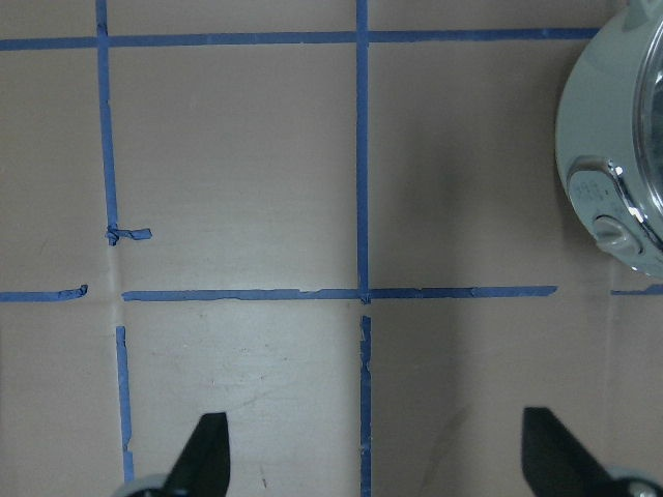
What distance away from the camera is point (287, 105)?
0.440 m

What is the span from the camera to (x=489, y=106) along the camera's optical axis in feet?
1.436

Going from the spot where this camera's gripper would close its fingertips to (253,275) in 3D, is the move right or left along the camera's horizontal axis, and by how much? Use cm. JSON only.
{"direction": "left", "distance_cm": 9.1}

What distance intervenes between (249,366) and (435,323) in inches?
7.31

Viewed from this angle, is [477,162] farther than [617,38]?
Yes

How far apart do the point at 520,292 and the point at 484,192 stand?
0.335 ft

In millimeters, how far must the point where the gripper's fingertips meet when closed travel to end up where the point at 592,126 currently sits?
294

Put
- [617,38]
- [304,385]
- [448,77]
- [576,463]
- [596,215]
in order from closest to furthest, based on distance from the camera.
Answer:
[576,463]
[617,38]
[596,215]
[448,77]
[304,385]

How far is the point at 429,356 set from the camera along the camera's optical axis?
18.28 inches

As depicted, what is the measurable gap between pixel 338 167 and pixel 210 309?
183 millimetres

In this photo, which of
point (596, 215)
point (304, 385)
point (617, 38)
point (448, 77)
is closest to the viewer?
point (617, 38)

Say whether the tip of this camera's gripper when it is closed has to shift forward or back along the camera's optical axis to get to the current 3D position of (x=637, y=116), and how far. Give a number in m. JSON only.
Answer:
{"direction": "forward", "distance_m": 0.148}

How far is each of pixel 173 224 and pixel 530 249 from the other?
0.338m

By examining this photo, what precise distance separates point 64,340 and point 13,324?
0.169ft

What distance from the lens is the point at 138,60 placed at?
0.437 meters

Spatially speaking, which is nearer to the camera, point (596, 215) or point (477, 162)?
point (596, 215)

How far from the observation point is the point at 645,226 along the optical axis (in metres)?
0.325

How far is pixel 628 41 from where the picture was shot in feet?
1.047

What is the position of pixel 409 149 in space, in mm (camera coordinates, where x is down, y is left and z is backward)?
(-91, -68, -443)

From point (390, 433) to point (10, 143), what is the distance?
456 mm

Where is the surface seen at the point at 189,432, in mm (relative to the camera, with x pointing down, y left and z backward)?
(184, 146, -476)

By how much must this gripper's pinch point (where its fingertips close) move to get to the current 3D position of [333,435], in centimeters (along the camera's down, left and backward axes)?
(12.8, 1.5, -31.4)

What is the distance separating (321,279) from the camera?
0.457 metres

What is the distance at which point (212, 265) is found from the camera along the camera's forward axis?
1.500ft

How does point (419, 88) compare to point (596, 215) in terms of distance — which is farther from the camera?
point (419, 88)

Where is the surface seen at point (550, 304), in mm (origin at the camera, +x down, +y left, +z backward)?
(55, -204, -456)

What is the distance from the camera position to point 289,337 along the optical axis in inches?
18.27
